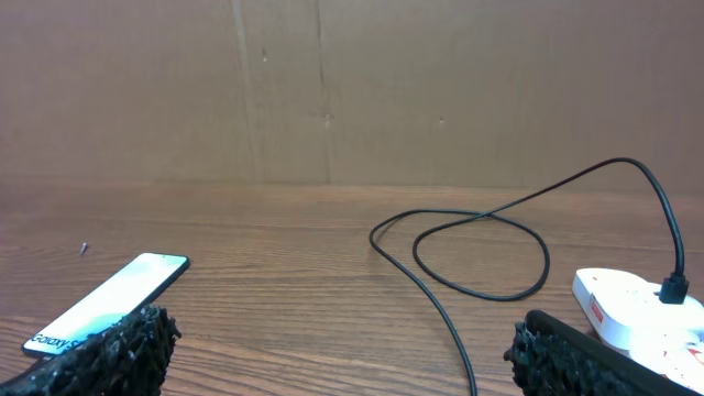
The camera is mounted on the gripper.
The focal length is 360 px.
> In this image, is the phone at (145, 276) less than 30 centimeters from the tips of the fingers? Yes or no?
No
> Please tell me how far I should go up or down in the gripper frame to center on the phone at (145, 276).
Down by 18.7 centimeters
